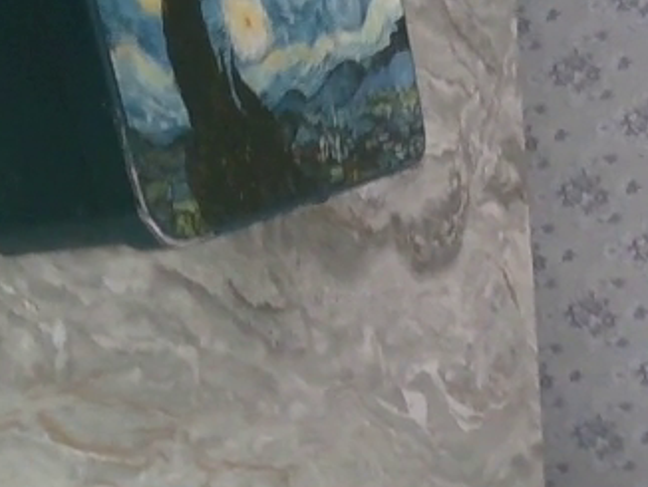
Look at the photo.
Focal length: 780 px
the point at (301, 154) or the point at (468, 163) nearer camera:
point at (301, 154)
depth to the point at (507, 319) (centimetres):
61
which nearer the point at (400, 277) vs the point at (130, 130):
point at (130, 130)
the point at (491, 468) distance from lens (centimetres):
57
depth to the point at (34, 205) (centimetres):
24
